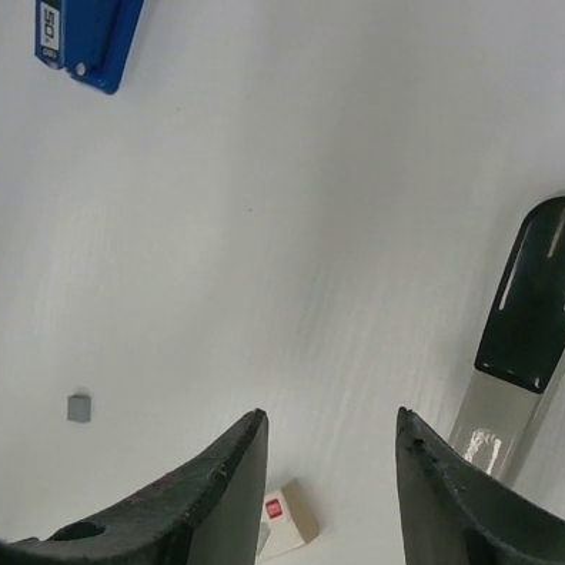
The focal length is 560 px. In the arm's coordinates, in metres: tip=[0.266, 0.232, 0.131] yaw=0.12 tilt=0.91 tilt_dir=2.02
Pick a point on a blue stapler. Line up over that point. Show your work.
Blue stapler: pixel (83, 36)
Spot straight below the gripper: (430, 384)
Offset right in the picture ≈ -0.175 m
Offset up in the picture ≈ 0.174 m
Picture right, in the arm's axes = (cos(yaw), sin(yaw)) = (cos(0.12), sin(0.12)) = (0.993, 0.120)
Picture up, in the arm's axes = (-sin(yaw), cos(yaw)) = (-0.120, 0.993)
Move = offset right × picture right + offset up × picture up = -0.175 × (0.993, 0.120) + 0.174 × (-0.120, 0.993) = (-0.195, 0.152) m
Target = tip + move = (0.266, 0.232) + (-0.195, 0.152) = (0.071, 0.384) m
Length of the move = √((-0.195)² + 0.152²) = 0.247 m
Lined up to begin with (within 0.02 m)? 0.247 ≥ 0.02, so no
